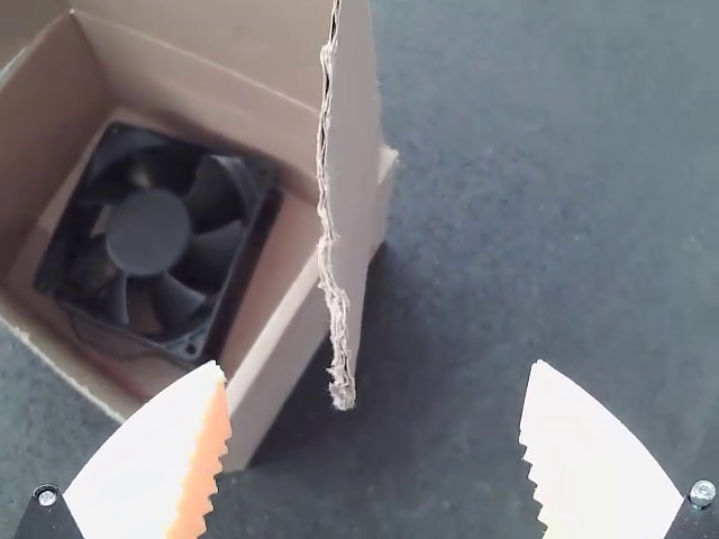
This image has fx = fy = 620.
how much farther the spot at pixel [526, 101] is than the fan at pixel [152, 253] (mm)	67
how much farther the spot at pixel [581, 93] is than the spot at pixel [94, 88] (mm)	44
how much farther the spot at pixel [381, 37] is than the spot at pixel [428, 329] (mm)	49
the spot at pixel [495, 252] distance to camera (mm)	291
